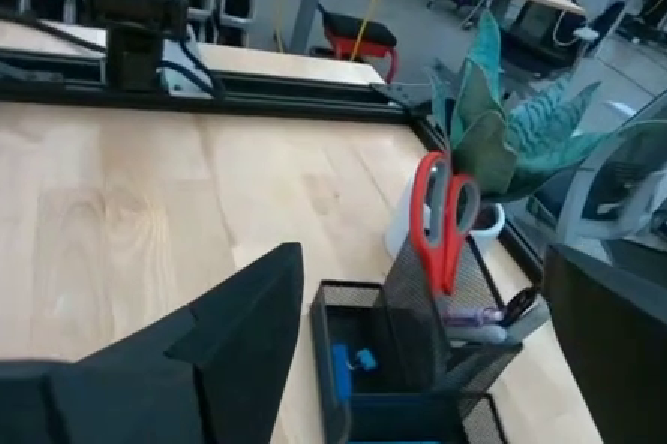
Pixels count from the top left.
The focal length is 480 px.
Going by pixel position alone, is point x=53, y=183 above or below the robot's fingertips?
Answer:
above
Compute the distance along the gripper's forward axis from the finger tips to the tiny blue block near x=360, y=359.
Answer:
~7.6 inches
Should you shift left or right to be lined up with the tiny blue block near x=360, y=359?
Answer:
left
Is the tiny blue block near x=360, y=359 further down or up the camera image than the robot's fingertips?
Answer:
down
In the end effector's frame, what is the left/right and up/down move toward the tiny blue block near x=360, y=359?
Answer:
left by 0.8 inches and down by 7.7 inches
